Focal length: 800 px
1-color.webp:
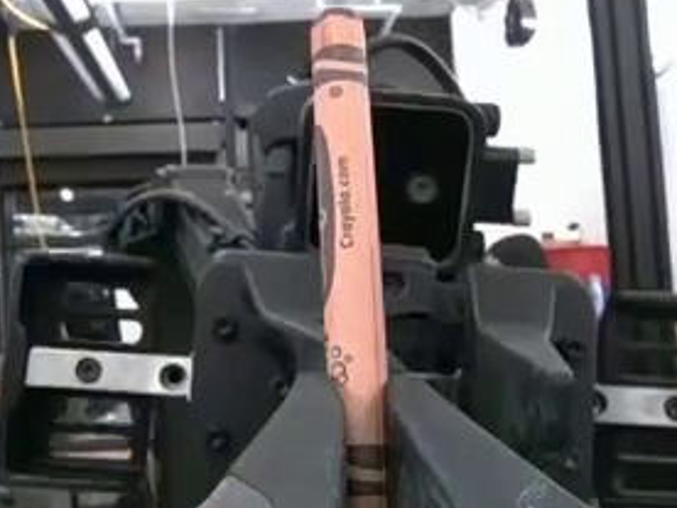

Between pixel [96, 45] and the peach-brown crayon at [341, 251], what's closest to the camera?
the peach-brown crayon at [341, 251]
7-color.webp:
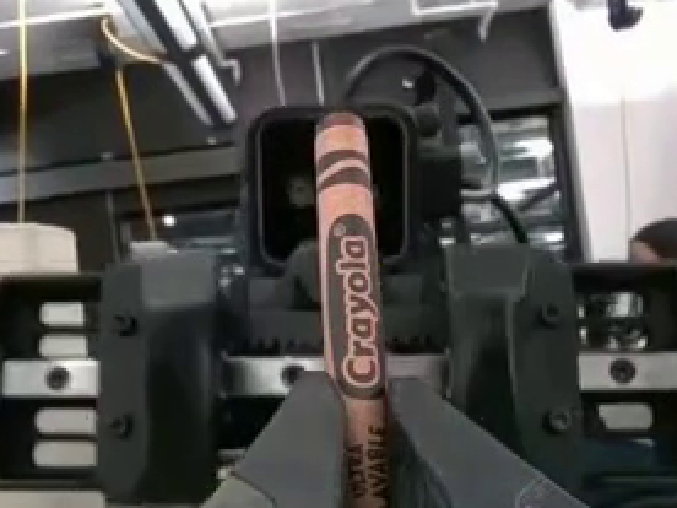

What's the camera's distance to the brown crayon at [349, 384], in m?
0.10 meters
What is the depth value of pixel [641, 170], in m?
3.78 meters
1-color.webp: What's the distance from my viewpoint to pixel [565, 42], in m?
3.98 meters
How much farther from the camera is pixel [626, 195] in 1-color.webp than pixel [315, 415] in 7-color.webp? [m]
0.47 meters
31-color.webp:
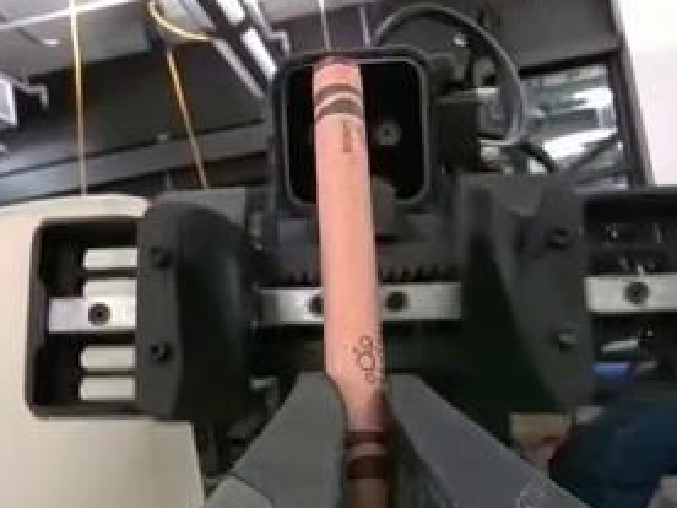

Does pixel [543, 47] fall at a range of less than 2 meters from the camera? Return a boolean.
false
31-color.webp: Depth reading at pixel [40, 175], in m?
3.85 meters
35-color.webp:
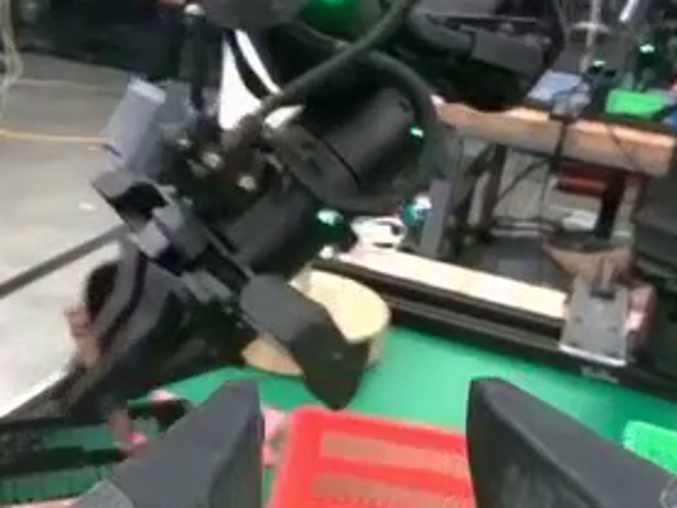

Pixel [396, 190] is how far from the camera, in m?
0.35 meters
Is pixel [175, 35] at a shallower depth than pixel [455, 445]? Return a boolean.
false
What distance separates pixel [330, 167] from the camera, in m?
0.34 meters
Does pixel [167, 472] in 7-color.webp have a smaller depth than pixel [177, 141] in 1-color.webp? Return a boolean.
true
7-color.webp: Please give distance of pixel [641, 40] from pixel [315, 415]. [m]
4.17 meters
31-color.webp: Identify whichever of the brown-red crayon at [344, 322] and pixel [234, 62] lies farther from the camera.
pixel [234, 62]
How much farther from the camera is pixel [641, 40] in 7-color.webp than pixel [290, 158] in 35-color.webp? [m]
3.54 meters
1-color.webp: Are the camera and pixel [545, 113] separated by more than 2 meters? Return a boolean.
true
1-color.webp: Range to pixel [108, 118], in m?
3.70 meters
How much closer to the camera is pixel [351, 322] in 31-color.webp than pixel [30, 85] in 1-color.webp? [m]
3.54 meters
